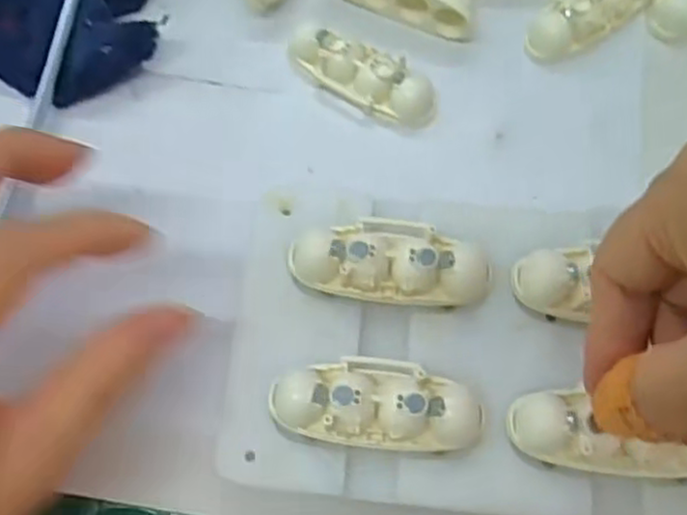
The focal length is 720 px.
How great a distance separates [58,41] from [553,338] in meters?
0.212

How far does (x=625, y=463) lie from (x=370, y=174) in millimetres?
133

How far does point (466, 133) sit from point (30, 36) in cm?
17.4

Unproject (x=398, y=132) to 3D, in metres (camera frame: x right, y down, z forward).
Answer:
(0.021, -0.049, 0.282)

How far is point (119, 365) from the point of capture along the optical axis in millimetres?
197

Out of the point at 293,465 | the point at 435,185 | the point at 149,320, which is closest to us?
the point at 149,320

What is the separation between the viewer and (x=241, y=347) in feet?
0.759

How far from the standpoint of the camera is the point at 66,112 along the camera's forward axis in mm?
277

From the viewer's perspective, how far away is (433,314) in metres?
0.237

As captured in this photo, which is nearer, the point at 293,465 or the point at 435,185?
the point at 293,465

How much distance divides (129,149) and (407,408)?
0.145 m

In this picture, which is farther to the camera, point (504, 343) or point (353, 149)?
point (353, 149)

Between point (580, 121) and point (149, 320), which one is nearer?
point (149, 320)

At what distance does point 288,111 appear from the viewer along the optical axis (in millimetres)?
284

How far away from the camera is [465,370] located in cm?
23.0

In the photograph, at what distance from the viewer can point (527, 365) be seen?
0.228 m

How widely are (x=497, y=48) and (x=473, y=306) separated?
0.114m

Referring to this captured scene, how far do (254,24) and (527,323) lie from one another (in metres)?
0.163

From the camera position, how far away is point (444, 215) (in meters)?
0.248

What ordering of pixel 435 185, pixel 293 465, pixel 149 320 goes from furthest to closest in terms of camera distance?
pixel 435 185
pixel 293 465
pixel 149 320

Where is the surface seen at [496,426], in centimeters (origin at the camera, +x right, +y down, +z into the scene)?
(4.7, 5.2, 22.4)

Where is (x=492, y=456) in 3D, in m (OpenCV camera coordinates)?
(0.045, 0.061, 0.221)

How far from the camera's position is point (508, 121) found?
0.281m
